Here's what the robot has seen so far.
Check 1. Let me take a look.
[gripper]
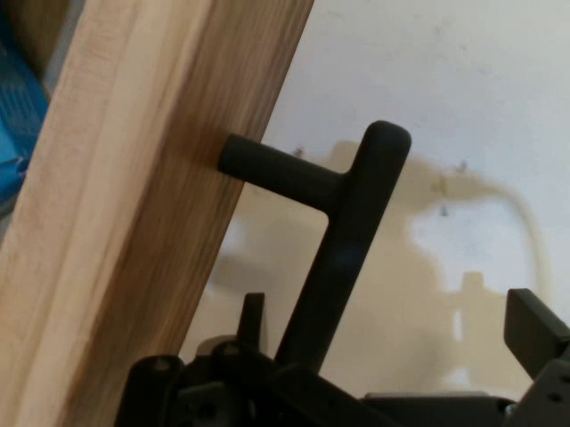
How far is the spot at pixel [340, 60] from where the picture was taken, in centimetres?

The depth is 24.0 cm.

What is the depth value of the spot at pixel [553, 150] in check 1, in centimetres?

22.7 cm, roughly.

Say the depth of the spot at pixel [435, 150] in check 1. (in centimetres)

Roughly 23.5 cm from the viewpoint.

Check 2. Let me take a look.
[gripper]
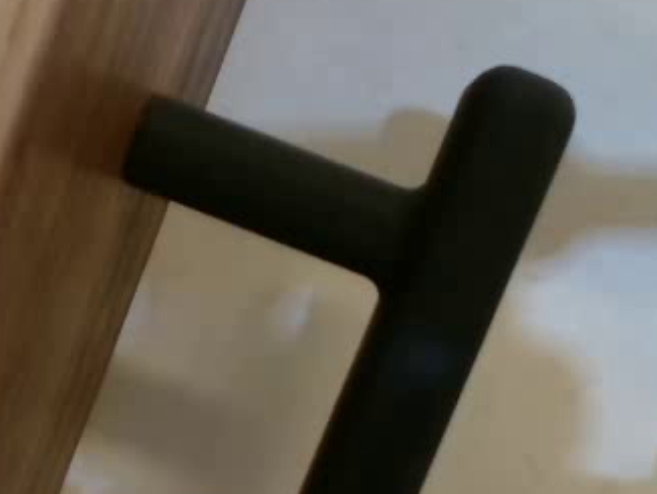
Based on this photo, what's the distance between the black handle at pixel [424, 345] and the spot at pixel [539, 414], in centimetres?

9.6 cm or so.

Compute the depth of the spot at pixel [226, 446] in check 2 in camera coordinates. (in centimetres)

I'd say 23.9 cm.

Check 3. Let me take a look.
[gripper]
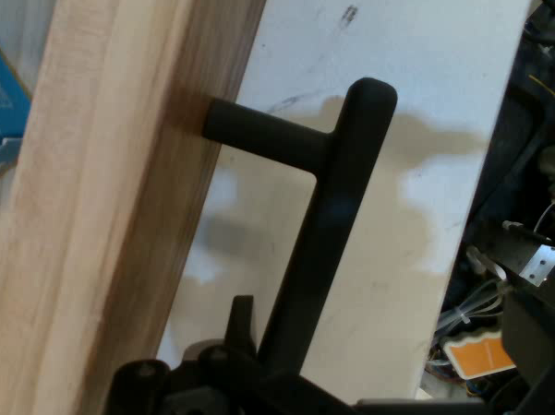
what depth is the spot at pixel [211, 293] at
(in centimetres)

The spot at pixel [211, 293] sits about 25.2 cm away.

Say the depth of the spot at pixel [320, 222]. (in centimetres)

About 15.8 cm.

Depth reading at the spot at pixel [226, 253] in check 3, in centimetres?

The depth is 25.0 cm.

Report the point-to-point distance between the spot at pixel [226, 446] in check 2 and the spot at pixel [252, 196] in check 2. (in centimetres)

Straight line: 9.8 cm.

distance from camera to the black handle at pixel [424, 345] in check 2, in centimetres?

Maybe 14.6 cm.

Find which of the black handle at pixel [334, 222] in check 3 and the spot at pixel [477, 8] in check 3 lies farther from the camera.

the spot at pixel [477, 8] in check 3

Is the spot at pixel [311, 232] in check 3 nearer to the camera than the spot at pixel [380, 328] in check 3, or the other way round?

Going with the spot at pixel [311, 232] in check 3.

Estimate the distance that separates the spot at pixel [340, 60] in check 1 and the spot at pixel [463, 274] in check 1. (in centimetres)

Best guess: 10.8 cm.

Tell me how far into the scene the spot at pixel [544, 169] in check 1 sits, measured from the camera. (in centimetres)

I'd say 22.8 cm.

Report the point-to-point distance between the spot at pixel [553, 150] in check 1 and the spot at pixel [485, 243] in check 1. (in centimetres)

About 4.7 cm, straight-line.

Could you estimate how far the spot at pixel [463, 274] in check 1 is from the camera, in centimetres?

Depth: 23.3 cm.

